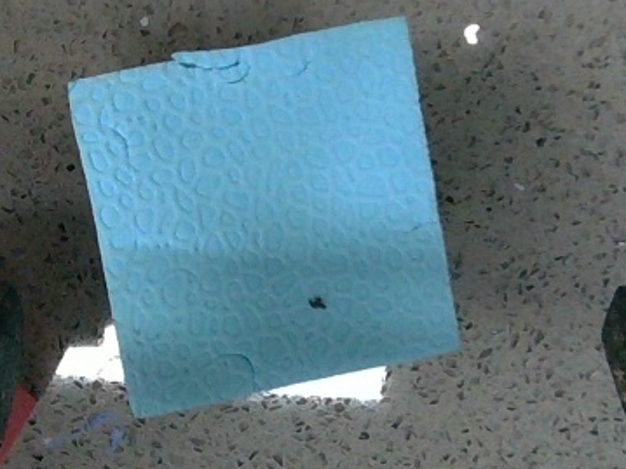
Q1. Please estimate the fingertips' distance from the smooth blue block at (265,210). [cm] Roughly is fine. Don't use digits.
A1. Two centimetres.

